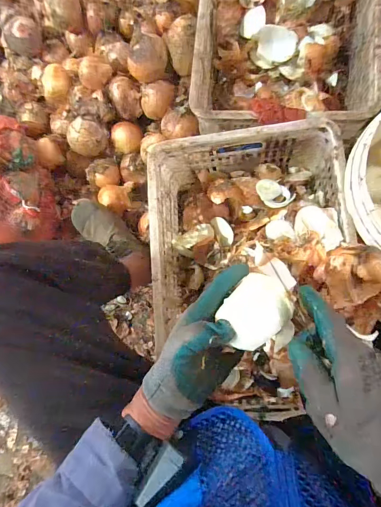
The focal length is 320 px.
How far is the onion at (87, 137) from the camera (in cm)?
83.3
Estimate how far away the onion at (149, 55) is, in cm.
77.1
